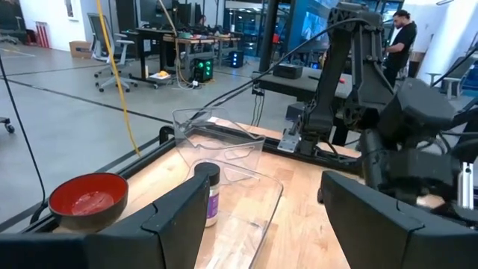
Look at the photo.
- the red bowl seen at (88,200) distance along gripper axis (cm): 25.3
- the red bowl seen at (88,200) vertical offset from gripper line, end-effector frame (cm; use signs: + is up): -18.9
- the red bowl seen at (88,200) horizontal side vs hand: left
